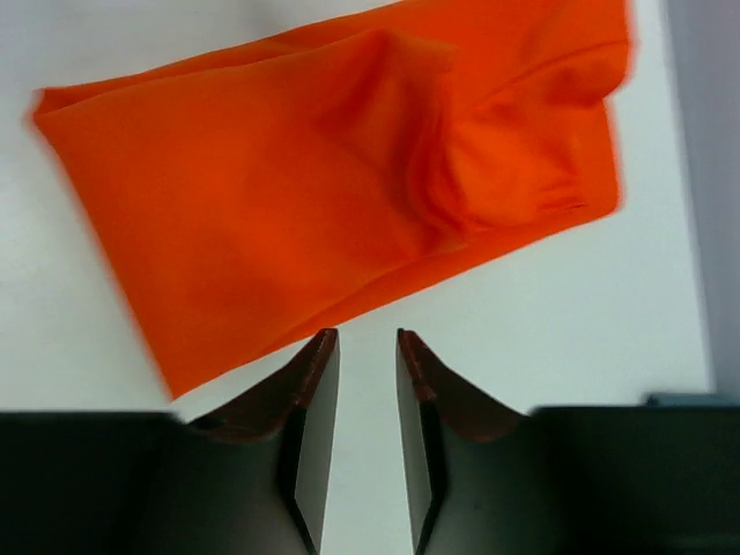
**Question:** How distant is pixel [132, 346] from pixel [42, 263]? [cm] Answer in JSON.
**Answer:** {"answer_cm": 6.2}

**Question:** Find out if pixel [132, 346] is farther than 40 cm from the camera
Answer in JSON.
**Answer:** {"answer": false}

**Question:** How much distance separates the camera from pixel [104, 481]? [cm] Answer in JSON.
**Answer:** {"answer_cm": 3.1}

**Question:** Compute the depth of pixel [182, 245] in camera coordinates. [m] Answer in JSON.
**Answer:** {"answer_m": 0.240}

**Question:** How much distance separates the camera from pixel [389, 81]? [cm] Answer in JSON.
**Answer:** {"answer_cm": 23.6}

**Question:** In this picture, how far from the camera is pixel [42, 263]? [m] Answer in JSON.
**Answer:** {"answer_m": 0.223}

